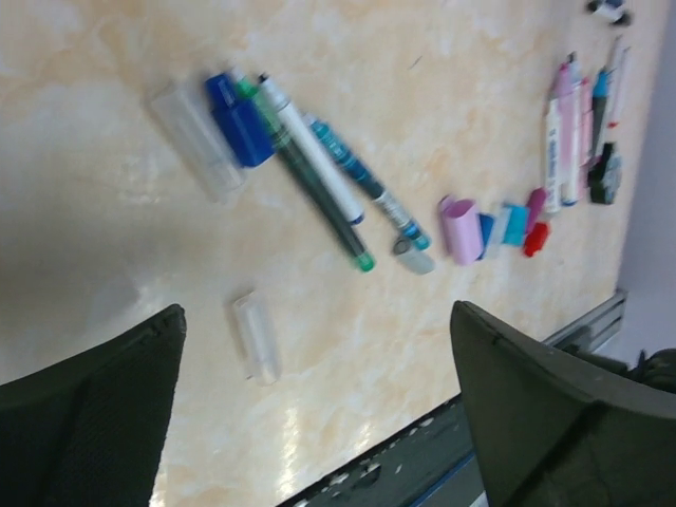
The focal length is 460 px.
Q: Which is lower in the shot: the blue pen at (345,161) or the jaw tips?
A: The jaw tips
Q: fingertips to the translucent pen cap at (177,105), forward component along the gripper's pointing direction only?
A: 5.3 centimeters
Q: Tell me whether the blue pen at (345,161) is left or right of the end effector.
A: Right
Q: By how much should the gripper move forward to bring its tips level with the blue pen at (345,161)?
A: 8.6 centimeters
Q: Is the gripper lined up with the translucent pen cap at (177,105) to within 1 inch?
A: No
